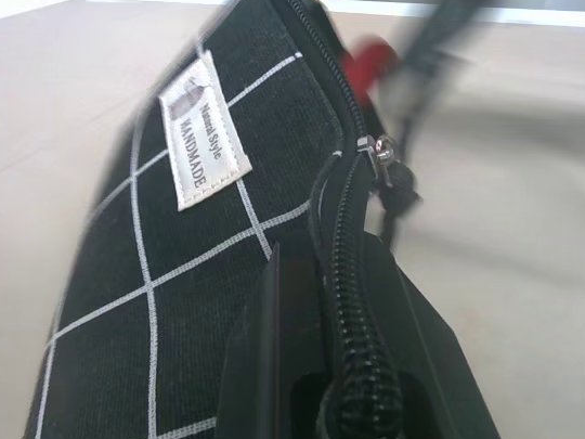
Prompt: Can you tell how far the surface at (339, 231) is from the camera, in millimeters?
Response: around 78 millimeters

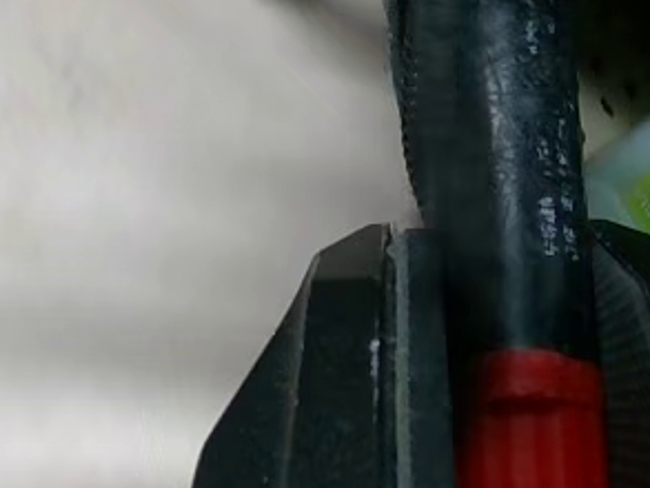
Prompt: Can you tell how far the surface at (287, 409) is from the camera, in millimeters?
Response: around 68 millimeters

